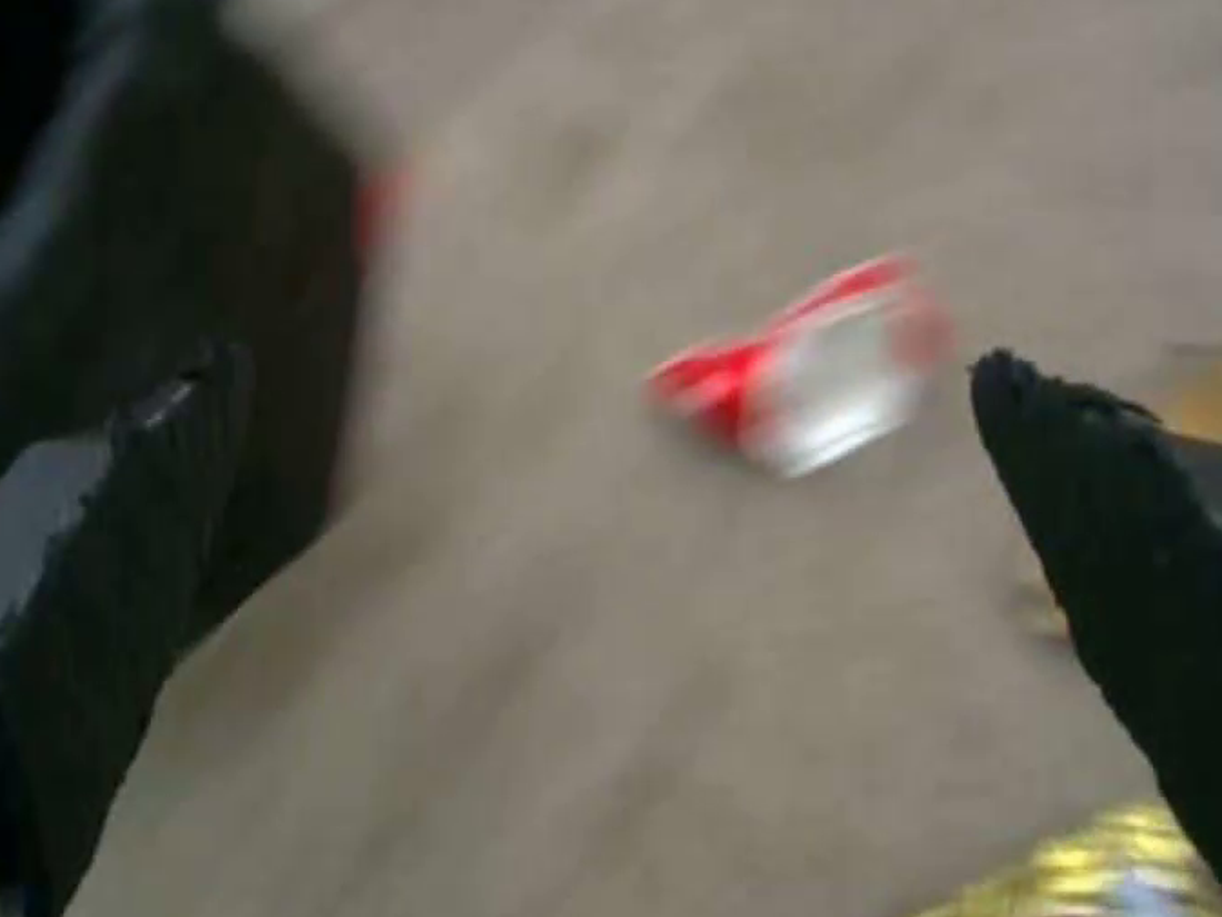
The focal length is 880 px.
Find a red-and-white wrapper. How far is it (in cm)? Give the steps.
Location: (807, 365)
Edge pixels: (707, 433), (941, 316)
Apparent size = sqrt((941 - 707)**2 + (433 - 316)**2) = 262 px
Actual size ~ 17.2 cm
Distance from the camera = focal length * actual size / apparent size = 880 * 17.2 / 262 = 57.8 cm
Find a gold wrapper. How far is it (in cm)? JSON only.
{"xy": [1072, 885], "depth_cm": 38.7}
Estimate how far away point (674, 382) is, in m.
0.556
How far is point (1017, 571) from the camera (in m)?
0.479
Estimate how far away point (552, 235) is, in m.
0.651
